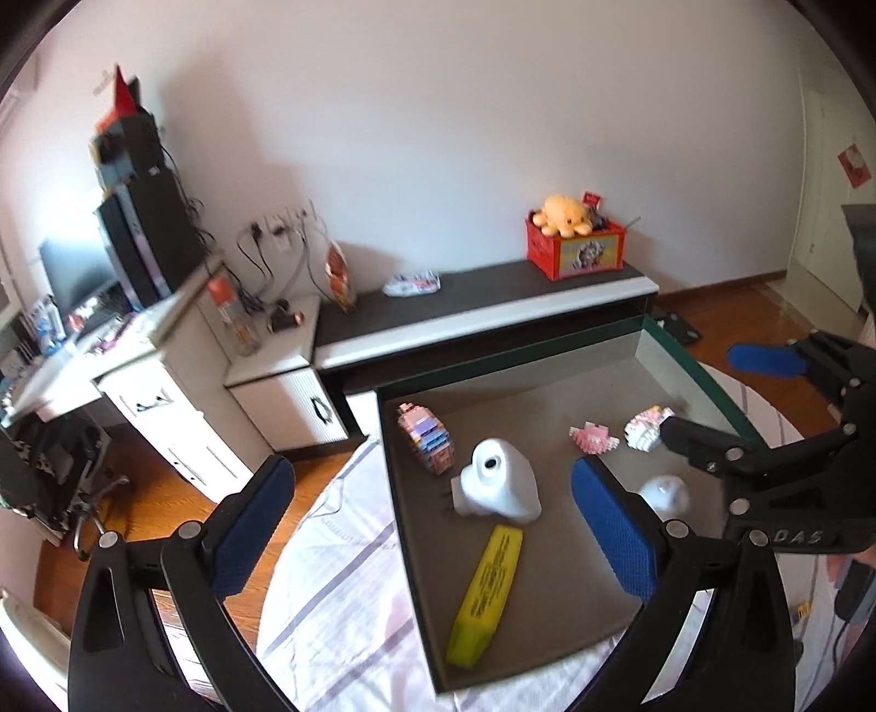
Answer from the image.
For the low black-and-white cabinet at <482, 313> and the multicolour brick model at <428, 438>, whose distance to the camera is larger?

low black-and-white cabinet

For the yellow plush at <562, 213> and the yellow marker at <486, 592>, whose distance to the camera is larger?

yellow plush

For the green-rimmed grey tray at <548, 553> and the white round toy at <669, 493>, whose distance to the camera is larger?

green-rimmed grey tray

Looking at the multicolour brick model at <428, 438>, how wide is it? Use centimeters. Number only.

2.7

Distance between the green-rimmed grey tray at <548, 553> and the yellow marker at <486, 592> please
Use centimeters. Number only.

5.3

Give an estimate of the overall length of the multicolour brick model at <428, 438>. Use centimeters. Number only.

6.0

